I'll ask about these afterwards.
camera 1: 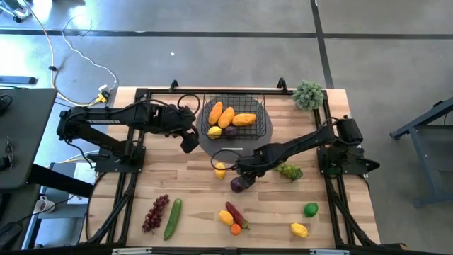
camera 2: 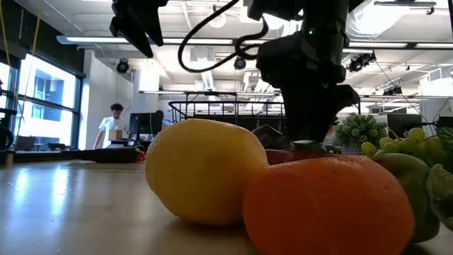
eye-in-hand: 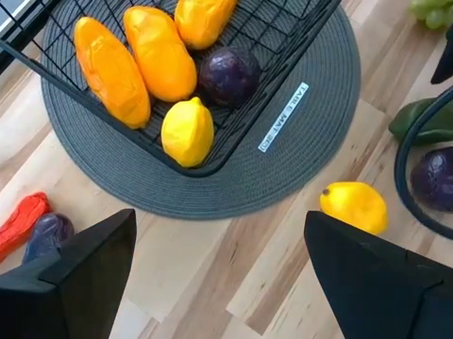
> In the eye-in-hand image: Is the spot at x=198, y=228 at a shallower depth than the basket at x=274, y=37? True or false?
true
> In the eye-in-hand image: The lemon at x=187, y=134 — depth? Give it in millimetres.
293 mm
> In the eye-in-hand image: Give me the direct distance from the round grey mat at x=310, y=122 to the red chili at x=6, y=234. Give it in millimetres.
338 mm
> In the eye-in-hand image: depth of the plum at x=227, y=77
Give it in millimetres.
300 mm
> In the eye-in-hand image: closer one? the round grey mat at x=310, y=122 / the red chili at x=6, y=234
the red chili
